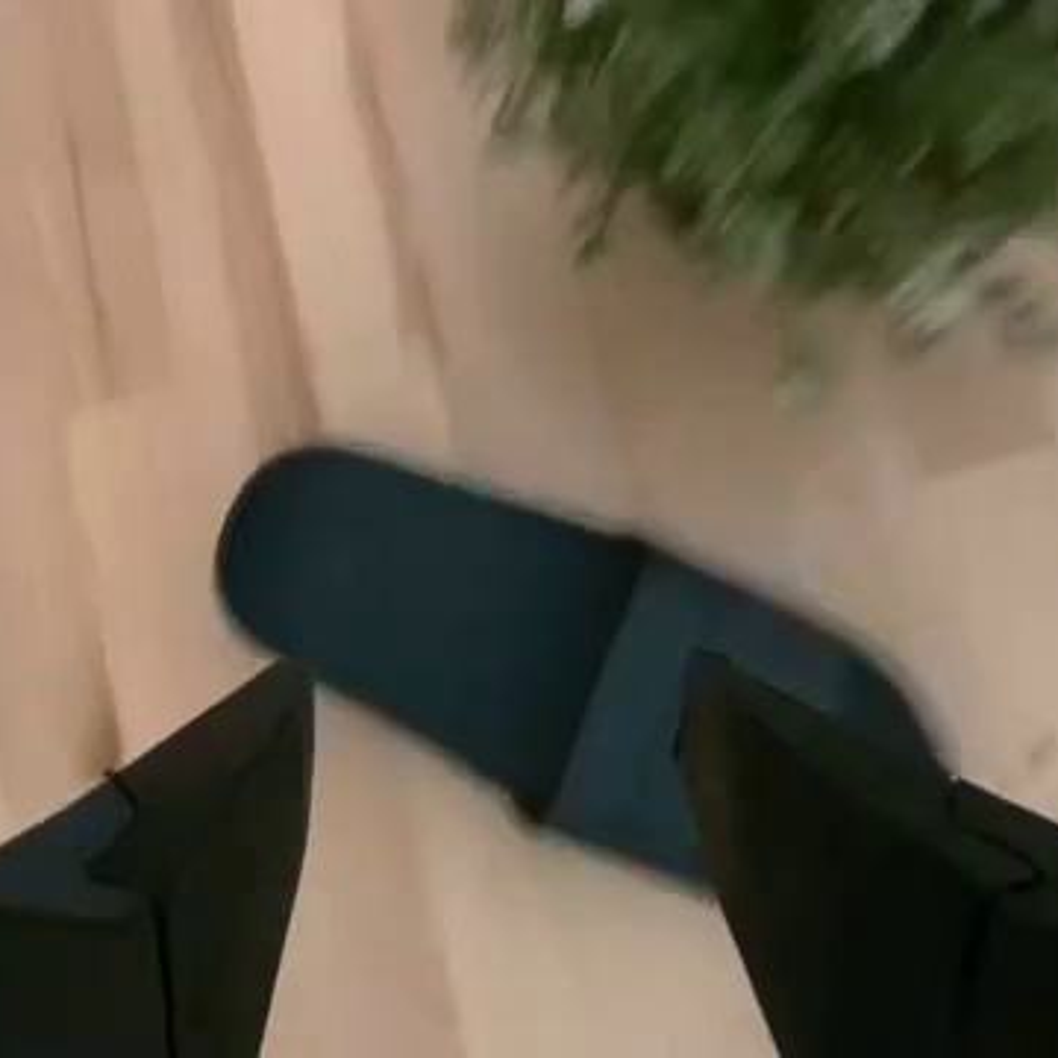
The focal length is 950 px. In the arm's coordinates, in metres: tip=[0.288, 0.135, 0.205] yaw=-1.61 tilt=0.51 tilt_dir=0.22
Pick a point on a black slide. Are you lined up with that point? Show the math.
Black slide: pixel (498, 621)
Going straight down, the gripper lands at: (523, 675)
Offset right in the image ≈ -0.008 m
Offset up in the image ≈ 0.017 m
Image right, in the arm's axes = (cos(yaw), sin(yaw)) = (cos(-1.61), sin(-1.61)) = (-0.039, -0.999)
Image up, in the arm's axes = (-sin(yaw), cos(yaw)) = (0.999, -0.039)
Move = offset right × image right + offset up × image up = -0.008 × (-0.039, -0.999) + 0.017 × (0.999, -0.039) = (0.017, 0.007) m
New position = tip + move = (0.288, 0.135) + (0.017, 0.007) = (0.305, 0.142) m
Length of the move = √(0.017² + 0.007²) = 0.018 m
Lined up (within 0.02 m)? 0.018 < 0.02, so yes
